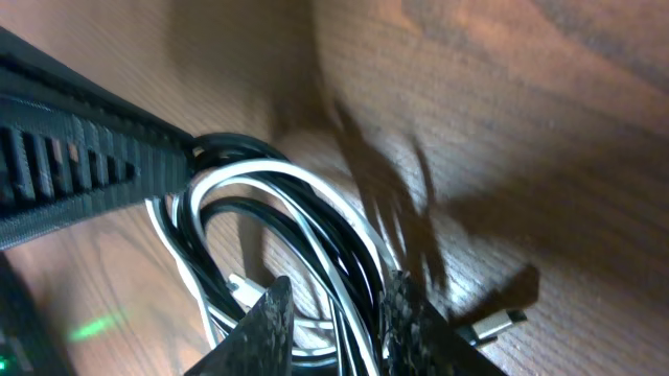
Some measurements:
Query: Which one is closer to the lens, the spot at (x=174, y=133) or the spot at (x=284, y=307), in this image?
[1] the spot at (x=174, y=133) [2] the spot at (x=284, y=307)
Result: [2] the spot at (x=284, y=307)
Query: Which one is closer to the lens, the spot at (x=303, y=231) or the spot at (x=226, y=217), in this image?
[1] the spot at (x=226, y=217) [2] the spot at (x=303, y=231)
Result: [2] the spot at (x=303, y=231)
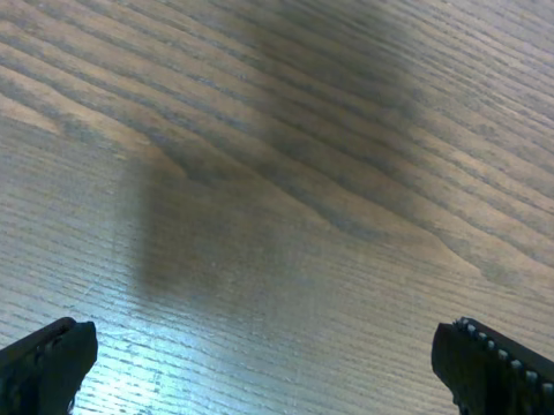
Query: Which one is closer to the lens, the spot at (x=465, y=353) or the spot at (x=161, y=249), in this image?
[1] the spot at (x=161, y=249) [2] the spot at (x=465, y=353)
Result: [2] the spot at (x=465, y=353)
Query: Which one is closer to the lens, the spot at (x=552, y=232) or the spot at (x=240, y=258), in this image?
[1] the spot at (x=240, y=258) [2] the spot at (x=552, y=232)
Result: [1] the spot at (x=240, y=258)
